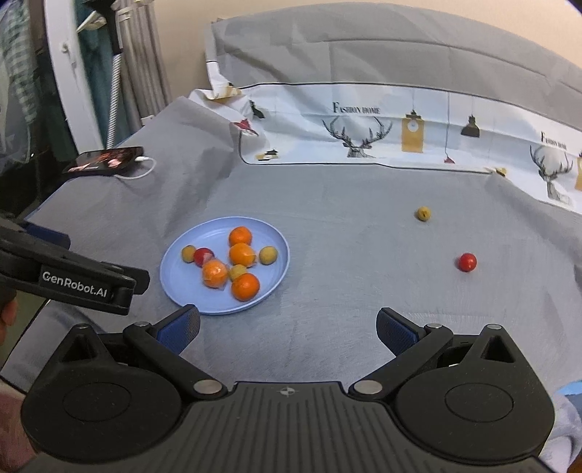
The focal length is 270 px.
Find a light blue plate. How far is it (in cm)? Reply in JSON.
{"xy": [175, 287], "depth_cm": 37.6}
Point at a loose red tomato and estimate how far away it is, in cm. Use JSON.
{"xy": [466, 262], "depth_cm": 36.7}
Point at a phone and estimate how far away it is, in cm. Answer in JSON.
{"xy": [106, 160], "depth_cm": 37.7}
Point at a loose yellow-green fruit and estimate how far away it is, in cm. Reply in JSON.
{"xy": [424, 214], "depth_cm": 46.5}
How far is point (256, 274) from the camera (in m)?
0.401
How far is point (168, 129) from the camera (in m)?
0.483
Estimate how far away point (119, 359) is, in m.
0.076
